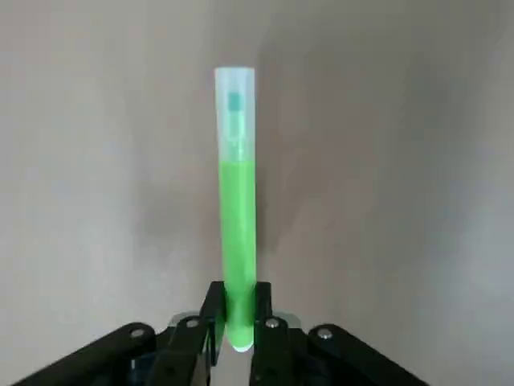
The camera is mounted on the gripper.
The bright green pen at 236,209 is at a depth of 13 cm.
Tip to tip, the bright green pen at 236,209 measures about 12 cm.
